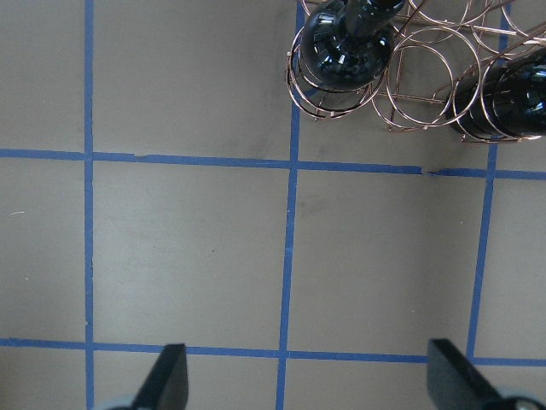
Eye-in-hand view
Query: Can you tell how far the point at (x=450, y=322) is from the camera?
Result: about 49.6 centimetres
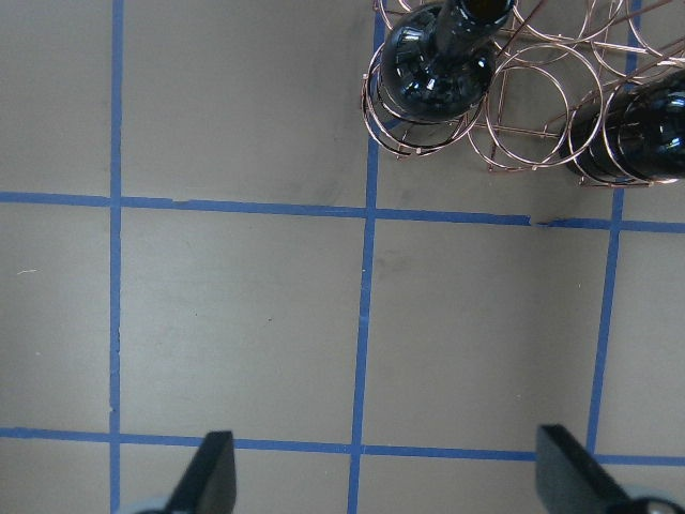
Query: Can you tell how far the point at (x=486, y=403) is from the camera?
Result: about 49.7 centimetres
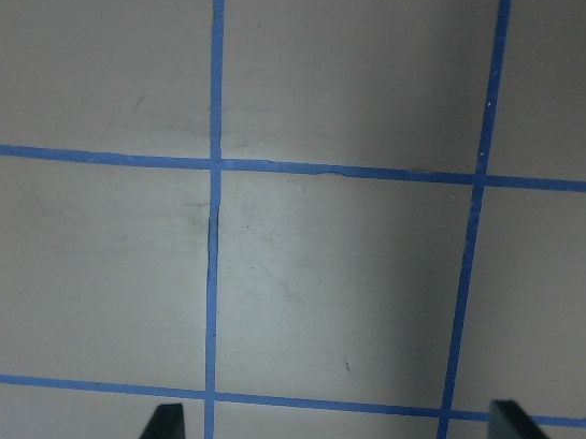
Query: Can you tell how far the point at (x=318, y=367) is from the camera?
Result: about 49.4 centimetres
